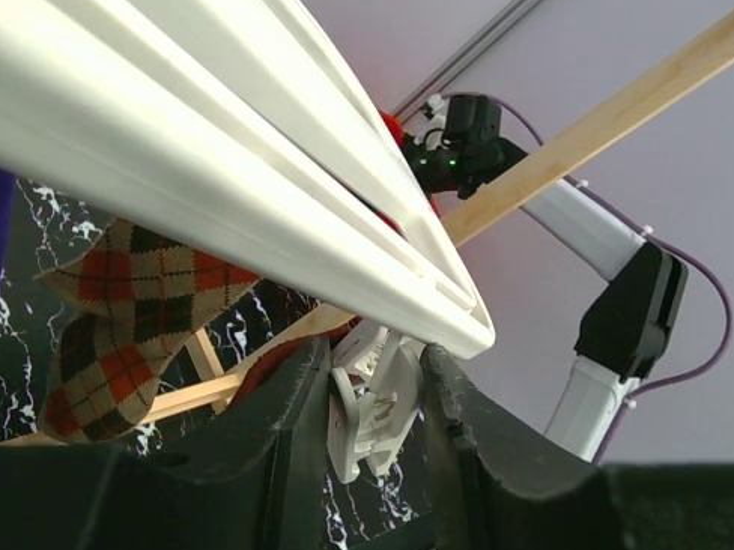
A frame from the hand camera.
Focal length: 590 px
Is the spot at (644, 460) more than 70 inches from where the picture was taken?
No

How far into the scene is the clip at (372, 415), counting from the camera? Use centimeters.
Approximately 14.8 centimeters

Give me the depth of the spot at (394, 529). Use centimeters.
Approximately 68.6 centimeters

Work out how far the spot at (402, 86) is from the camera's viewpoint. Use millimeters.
Approximately 1100 millimeters

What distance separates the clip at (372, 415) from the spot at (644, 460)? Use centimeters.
Approximately 83.3 centimeters

